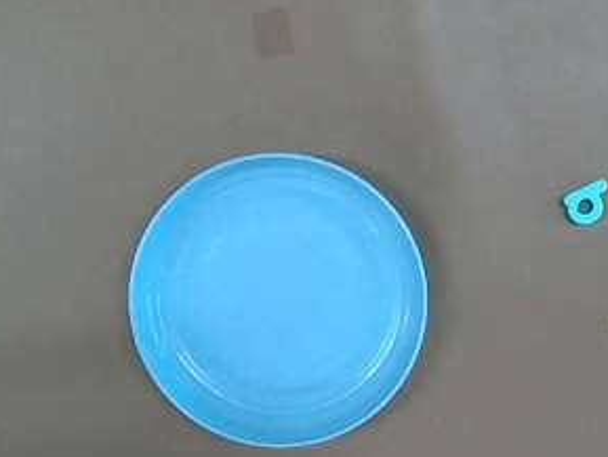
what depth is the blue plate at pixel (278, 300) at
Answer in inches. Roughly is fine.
22 in.

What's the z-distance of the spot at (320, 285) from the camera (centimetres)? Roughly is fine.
Close to 56 cm.

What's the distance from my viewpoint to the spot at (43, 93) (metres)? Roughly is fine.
I'd estimate 0.57 m.

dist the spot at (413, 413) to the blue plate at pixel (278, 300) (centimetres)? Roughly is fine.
Roughly 12 cm.

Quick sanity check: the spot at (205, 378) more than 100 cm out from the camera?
Nope.

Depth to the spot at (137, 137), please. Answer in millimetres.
567 mm, roughly.

